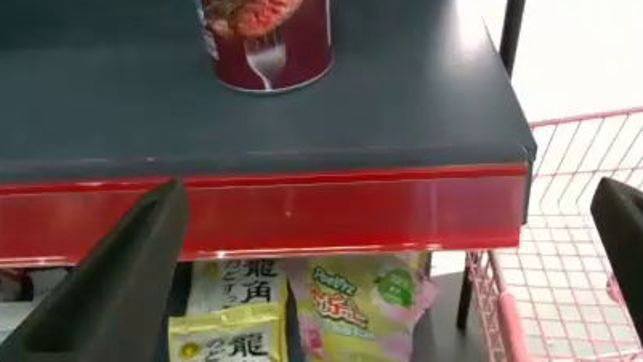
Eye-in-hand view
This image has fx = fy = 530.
How far is the spot at column 326, row 48 from where the picture was taken? A rough figure will do.
Approximately 260 millimeters

How far into the scene is the spot at column 234, row 231, counting from the camera? A rough figure will do.
Approximately 228 millimeters

What distance separates the spot at column 223, row 186 from the camera? A rough figure will do.
Approximately 221 millimeters

What's the range from the camera to the spot at column 515, row 151? A rough figure will do.
Approximately 212 millimeters

